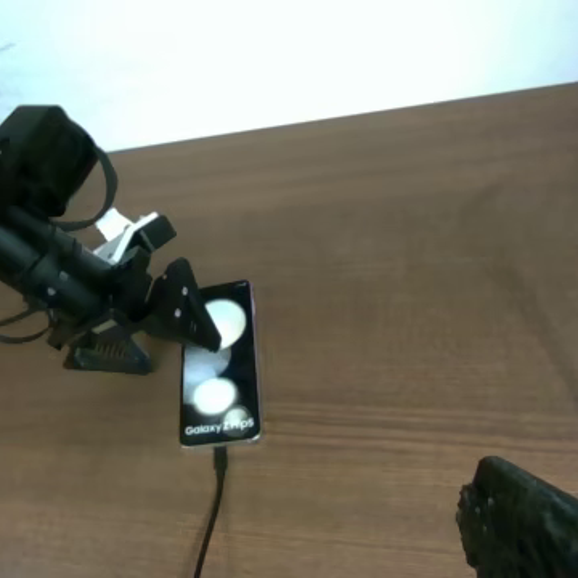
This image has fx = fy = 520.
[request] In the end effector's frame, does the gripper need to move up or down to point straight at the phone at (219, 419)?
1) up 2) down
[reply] 2
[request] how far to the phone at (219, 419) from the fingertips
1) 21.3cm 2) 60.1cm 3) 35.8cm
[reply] 3
